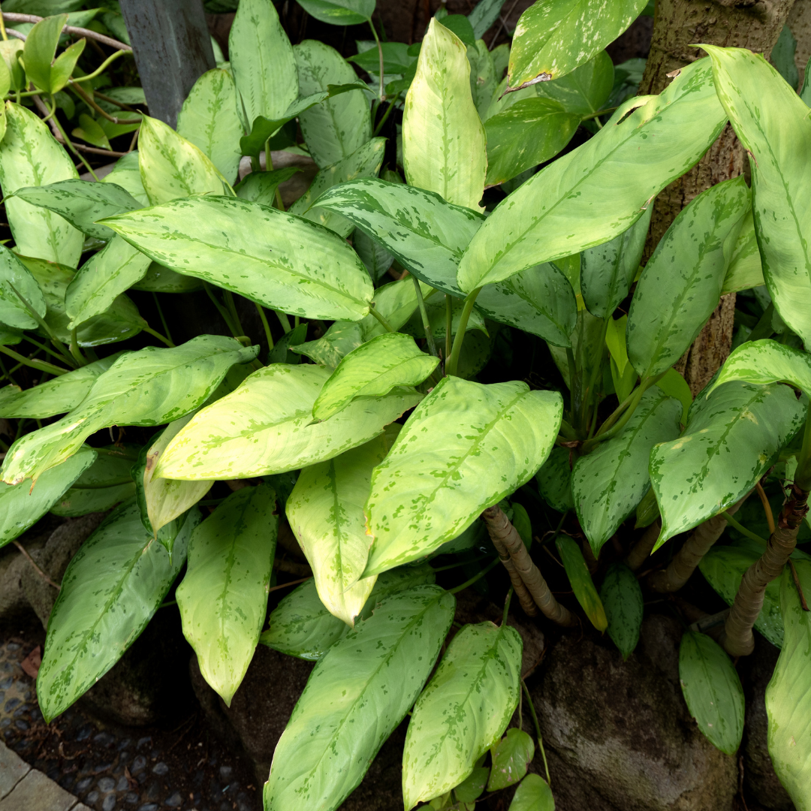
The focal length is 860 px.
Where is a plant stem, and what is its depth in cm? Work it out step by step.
Position in the image: (462, 332)
Endpoints: (448, 374), (477, 287)
Apparent size = √((477 − 448)² + (374 − 287)²) = 92 px
True size ≈ 7.4 cm
Distance = focal length × true size / apparent size = 860 × 7.4 / 92 = 69.2 cm
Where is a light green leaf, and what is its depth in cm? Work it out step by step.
Position in the image: (253, 253)
Endpoints: (104, 221), (372, 292)
Apparent size = √((372 − 104)² + (292 − 221)²) = 277 px
True size ≈ 21.9 cm
Distance = focal length × true size / apparent size = 860 × 21.9 / 277 = 68.0 cm
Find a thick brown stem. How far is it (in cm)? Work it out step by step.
Position in the image: (762, 577)
Endpoints: (728, 652), (803, 490)
Apparent size = √((803 − 728)² + (652 − 490)²) = 179 px
True size ≈ 15.7 cm
Distance = focal length × true size / apparent size = 860 × 15.7 / 179 = 75.4 cm
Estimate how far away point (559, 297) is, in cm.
76.3
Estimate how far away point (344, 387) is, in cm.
61.0
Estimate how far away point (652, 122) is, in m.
0.599
